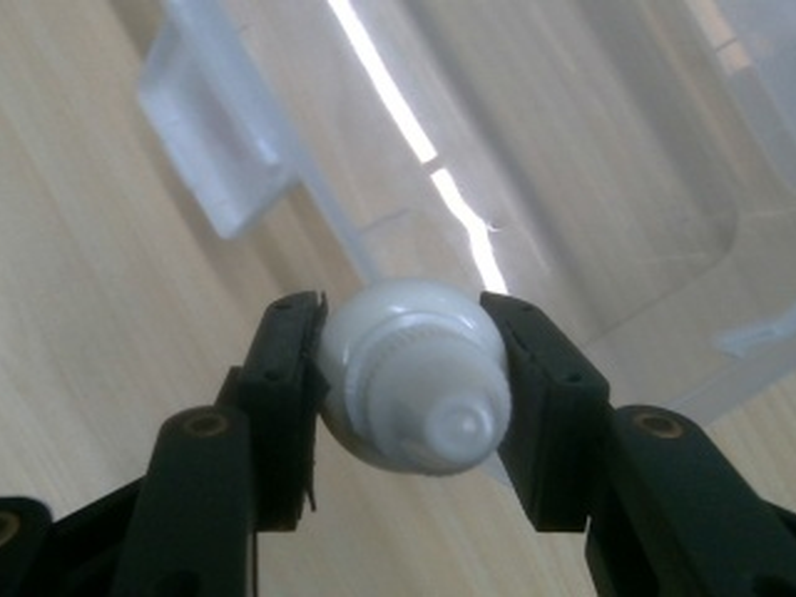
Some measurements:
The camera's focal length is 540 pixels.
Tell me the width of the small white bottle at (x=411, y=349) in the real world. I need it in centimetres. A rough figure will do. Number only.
3
